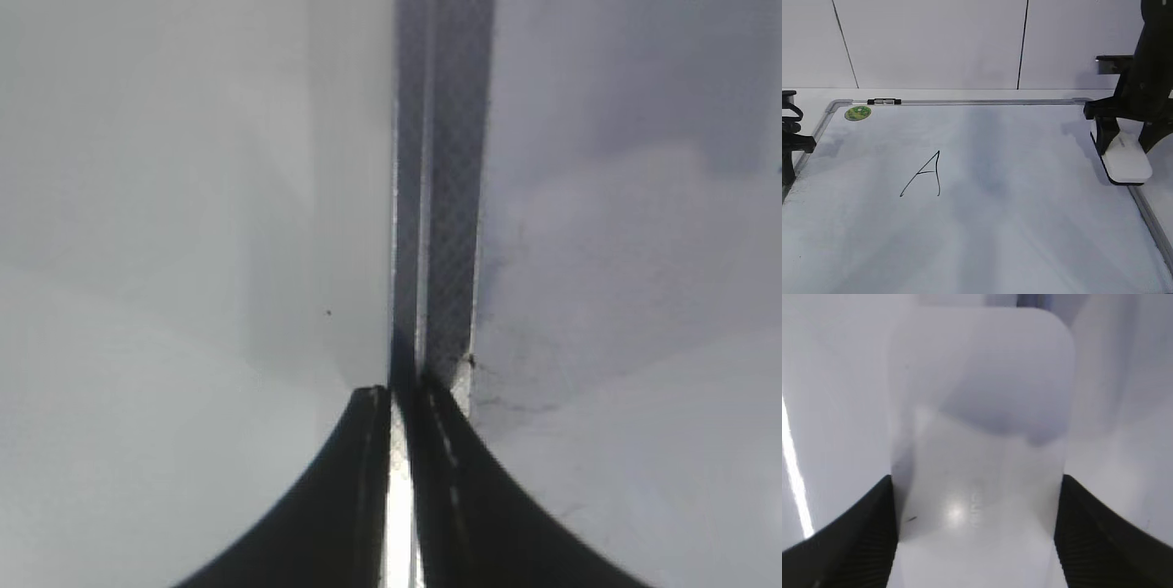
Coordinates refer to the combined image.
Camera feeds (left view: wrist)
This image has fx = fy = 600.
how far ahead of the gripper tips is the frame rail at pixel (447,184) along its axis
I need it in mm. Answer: Roughly 22 mm.
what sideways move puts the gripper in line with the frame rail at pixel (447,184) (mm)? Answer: Right 9 mm.
